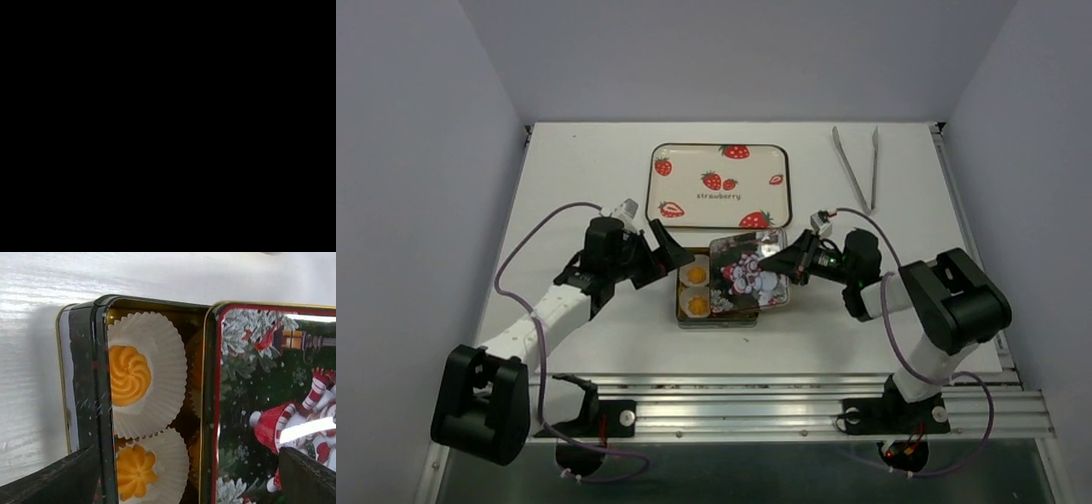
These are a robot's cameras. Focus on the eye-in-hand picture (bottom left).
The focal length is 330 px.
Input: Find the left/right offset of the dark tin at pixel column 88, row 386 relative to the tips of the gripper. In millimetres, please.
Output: left 57
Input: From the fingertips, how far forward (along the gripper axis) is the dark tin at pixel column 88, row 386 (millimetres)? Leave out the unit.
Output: 47
